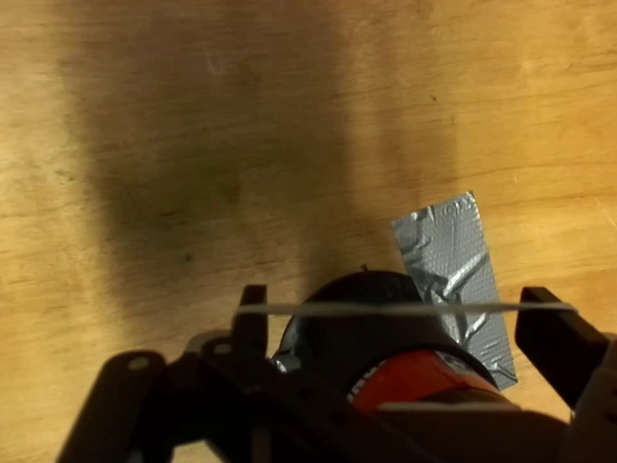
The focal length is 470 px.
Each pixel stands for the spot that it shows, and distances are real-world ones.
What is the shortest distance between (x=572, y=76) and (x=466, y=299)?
134 millimetres

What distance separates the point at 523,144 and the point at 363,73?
0.10m

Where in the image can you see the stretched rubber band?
(354, 310)

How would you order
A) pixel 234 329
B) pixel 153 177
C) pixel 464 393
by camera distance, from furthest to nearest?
pixel 153 177 → pixel 464 393 → pixel 234 329

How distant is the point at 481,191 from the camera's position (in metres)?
0.26

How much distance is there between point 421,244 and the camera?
26.1 centimetres

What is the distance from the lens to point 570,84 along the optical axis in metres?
0.26

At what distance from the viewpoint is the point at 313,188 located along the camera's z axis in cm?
24.4

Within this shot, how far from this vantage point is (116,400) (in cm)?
9.3

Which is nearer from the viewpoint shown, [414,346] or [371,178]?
[414,346]

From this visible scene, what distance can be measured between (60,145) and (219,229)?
8.3cm

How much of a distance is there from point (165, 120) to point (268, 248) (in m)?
0.08

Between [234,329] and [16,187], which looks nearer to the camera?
[234,329]

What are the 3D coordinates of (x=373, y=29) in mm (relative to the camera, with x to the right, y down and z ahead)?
(32, -99, 231)

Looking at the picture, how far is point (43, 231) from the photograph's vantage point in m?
0.23

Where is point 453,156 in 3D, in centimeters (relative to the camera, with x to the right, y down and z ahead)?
(7.8, -4.0, 25.3)

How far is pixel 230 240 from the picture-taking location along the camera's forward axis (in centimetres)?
24.3

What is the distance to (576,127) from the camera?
262 millimetres
